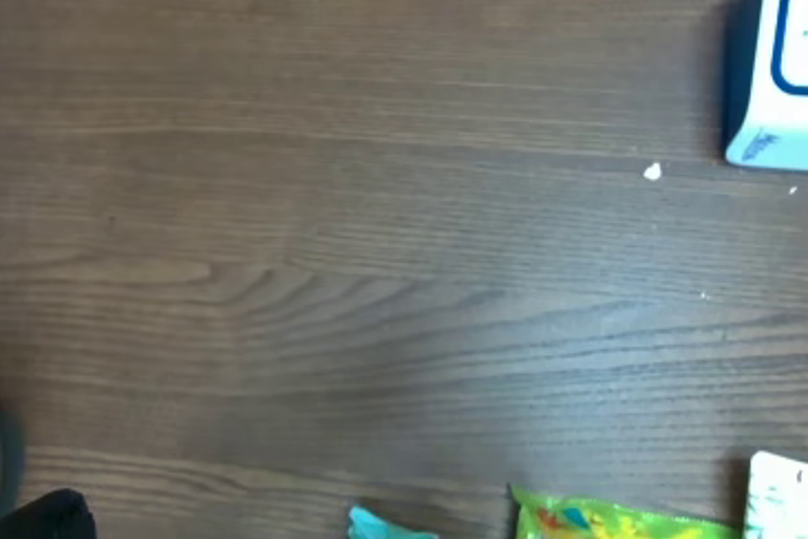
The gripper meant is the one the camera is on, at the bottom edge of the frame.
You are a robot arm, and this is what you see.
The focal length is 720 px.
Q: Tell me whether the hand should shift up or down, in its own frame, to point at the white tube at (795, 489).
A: down
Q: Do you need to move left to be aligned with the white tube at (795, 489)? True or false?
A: false
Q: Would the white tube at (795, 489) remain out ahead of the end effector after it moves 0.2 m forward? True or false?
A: true
